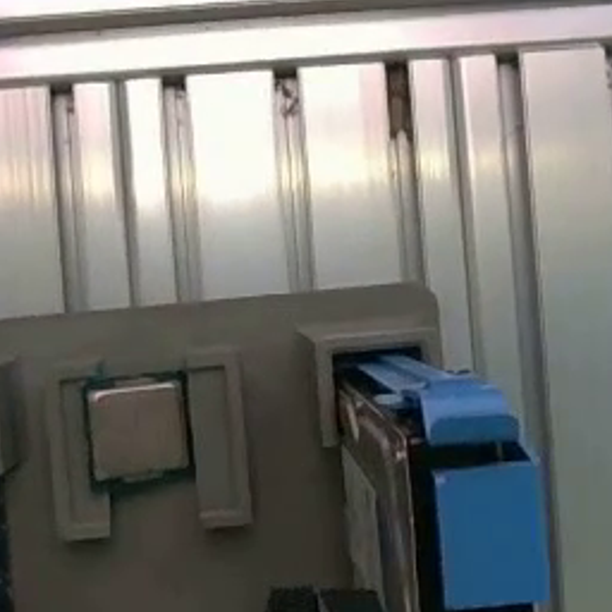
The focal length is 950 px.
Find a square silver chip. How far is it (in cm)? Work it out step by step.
Location: (137, 429)
Edge pixels: (132, 378), (142, 478)
Apparent size = √((142 − 132)² + (478 − 378)²) = 100 px
Real size ≈ 3.3 cm
Depth = focal length × real size / apparent size = 950 × 3.3 / 100 = 31.4 cm
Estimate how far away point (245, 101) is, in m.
0.339
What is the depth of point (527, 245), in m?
0.342
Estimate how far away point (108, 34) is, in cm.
34.4
